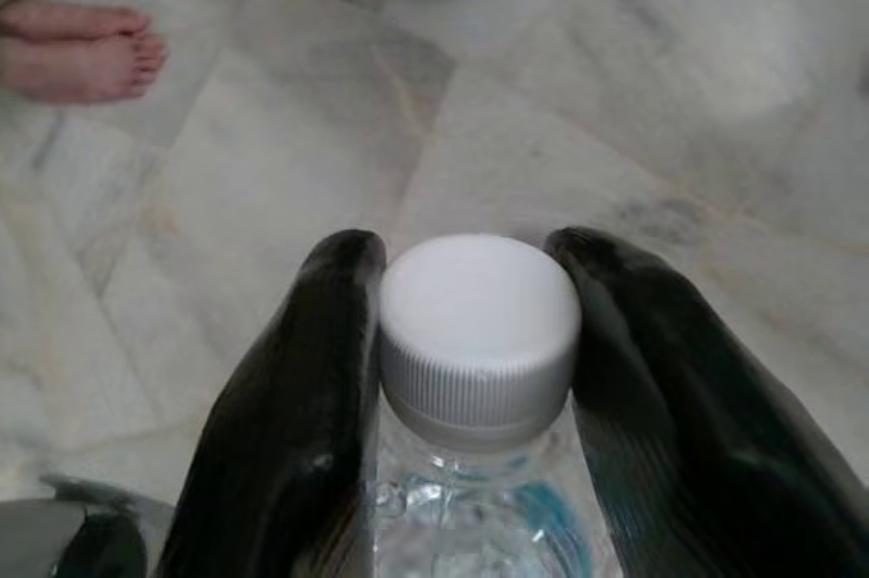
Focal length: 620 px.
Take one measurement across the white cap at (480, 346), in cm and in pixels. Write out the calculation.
Actual size ≈ 3.0 cm
Edges: (480, 235), (480, 452)
Size in pixels = 452 − 235 = 217 px
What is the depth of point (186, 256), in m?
0.791
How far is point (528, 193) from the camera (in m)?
0.719
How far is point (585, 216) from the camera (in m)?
0.701
